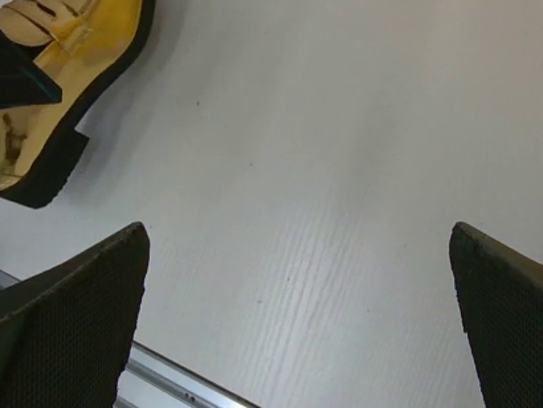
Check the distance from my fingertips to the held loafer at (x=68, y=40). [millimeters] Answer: 332
